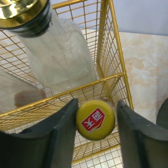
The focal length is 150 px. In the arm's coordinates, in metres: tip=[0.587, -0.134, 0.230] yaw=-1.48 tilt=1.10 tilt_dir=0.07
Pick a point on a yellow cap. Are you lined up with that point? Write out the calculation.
Yellow cap: at (95, 119)
Spot straight below the gripper: (96, 103)
Offset right in the image ≈ -0.001 m
Offset up in the image ≈ -0.016 m
Image right, in the arm's axes = (cos(yaw), sin(yaw)) = (cos(-1.48), sin(-1.48)) = (0.091, -0.996)
Image up, in the arm's axes = (-sin(yaw), cos(yaw)) = (0.996, 0.091)
Move = offset right × image right + offset up × image up = -0.001 × (0.091, -0.996) + (-0.016) × (0.996, 0.091) = (-0.016, 0.000) m
New position = tip + move = (0.587, -0.134) + (-0.016, 0.000) = (0.571, -0.134) m
Distance to move = √((-0.016)² + 0.000²) = 0.016 m
Lined up (within 0.02 m)? 0.016 < 0.02, so yes
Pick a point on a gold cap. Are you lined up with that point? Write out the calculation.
Gold cap: at (15, 12)
Spot straight below the gripper: (96, 103)
Offset right in the image ≈ -0.037 m
Offset up in the image ≈ 0.027 m
Image right, in the arm's axes = (cos(yaw), sin(yaw)) = (cos(-1.48), sin(-1.48)) = (0.091, -0.996)
Image up, in the arm's axes = (-sin(yaw), cos(yaw)) = (0.996, 0.091)
Move = offset right × image right + offset up × image up = -0.037 × (0.091, -0.996) + 0.027 × (0.996, 0.091) = (0.024, 0.039) m
New position = tip + move = (0.587, -0.134) + (0.024, 0.039) = (0.611, -0.095) m
Distance to move = √(0.024² + 0.039²) = 0.046 m
Lined up (within 0.02 m)? 0.046 ≥ 0.02, so no
